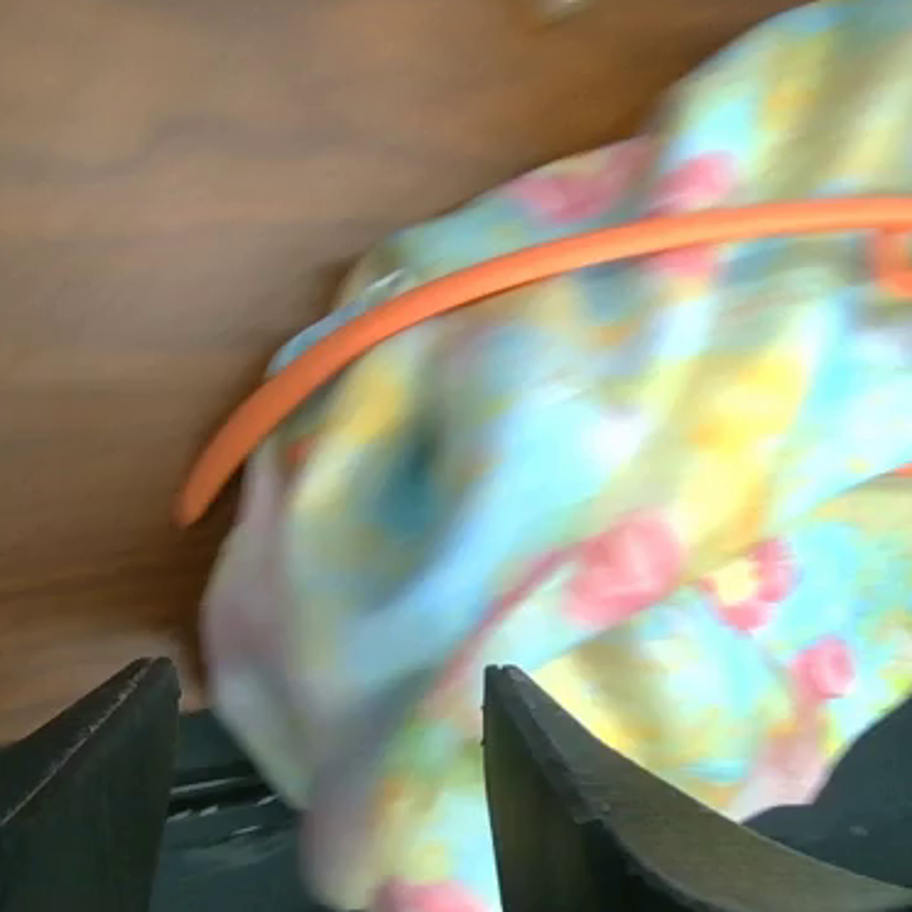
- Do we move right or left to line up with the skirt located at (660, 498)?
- right
